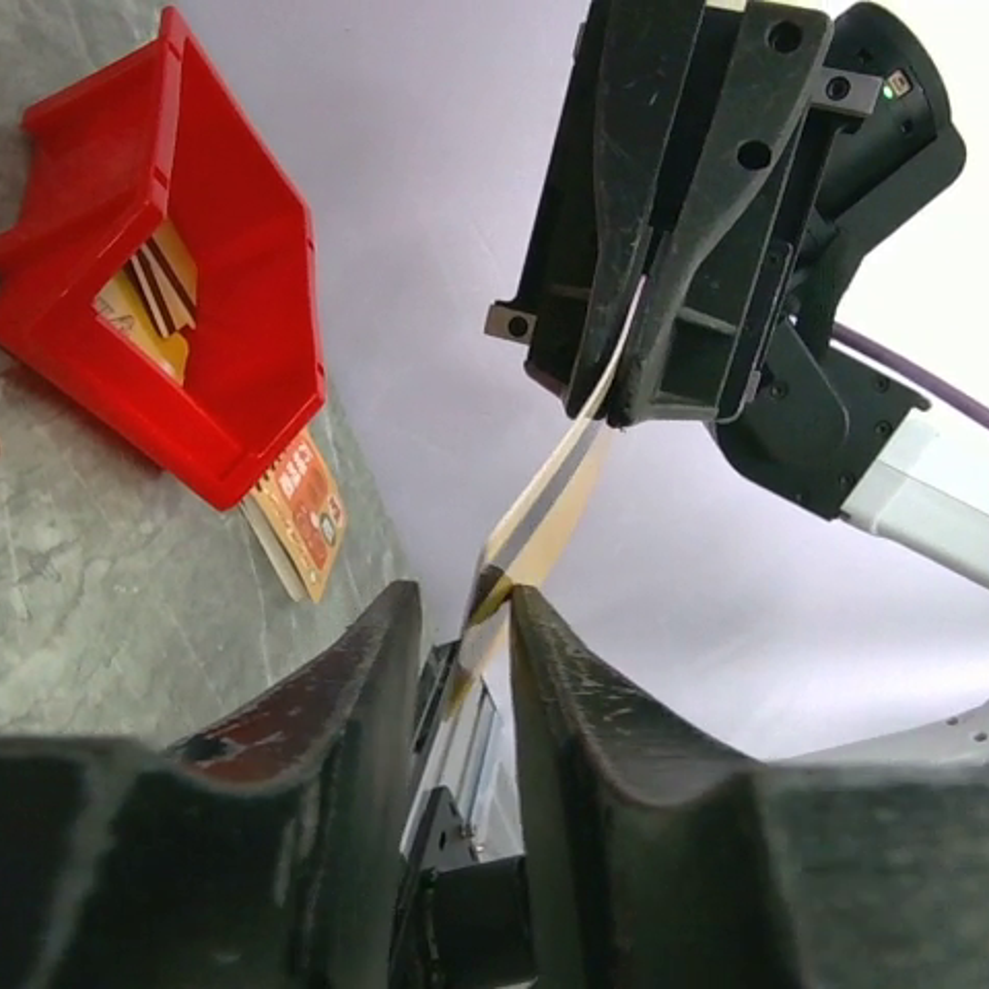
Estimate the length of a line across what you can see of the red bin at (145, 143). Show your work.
True size ≈ 18.1 cm
Opposite edges: (33, 105), (283, 448)
Size in the image = √((283 − 33)² + (448 − 105)²) = 424 px
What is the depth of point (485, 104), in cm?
59.7
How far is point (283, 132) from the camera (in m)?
0.622
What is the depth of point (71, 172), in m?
0.317
